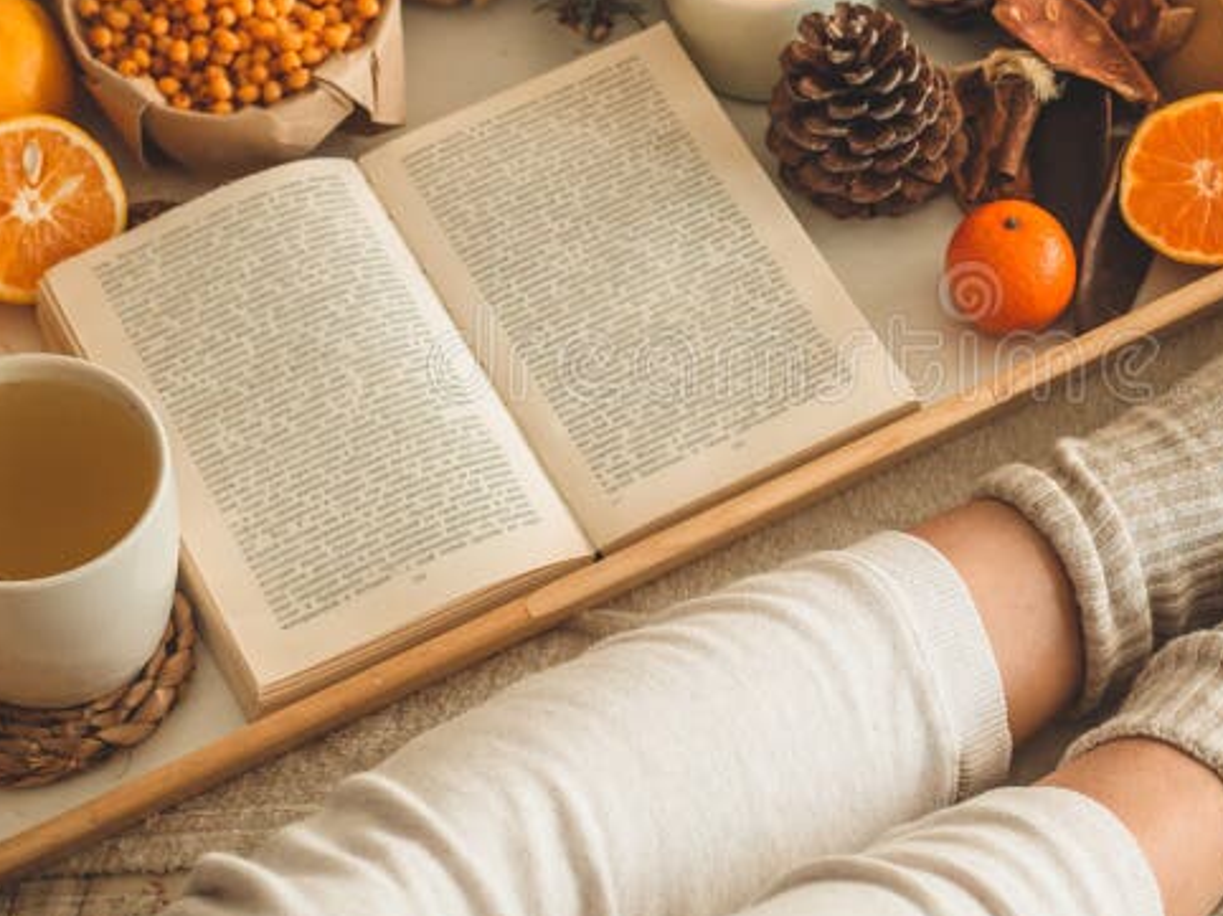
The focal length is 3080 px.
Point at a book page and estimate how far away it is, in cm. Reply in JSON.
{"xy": [635, 285], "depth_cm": 113.2}
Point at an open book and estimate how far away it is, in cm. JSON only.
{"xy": [473, 356], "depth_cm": 111.5}
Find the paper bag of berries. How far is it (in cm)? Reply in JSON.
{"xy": [234, 8], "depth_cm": 111.2}
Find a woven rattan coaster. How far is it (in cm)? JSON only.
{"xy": [39, 732], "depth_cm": 103.1}
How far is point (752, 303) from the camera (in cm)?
112.8
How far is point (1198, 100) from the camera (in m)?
1.147
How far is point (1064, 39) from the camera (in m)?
1.161
